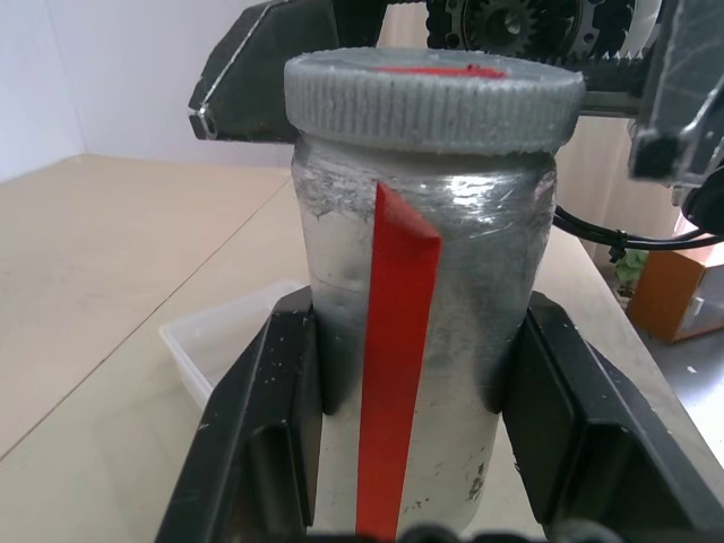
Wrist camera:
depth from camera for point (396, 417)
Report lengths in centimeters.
7.5
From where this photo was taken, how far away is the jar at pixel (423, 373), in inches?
2.8
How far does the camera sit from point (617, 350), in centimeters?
31.0
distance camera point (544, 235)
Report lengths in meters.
0.068
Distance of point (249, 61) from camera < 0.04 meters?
No.
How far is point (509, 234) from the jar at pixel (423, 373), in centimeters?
2.6
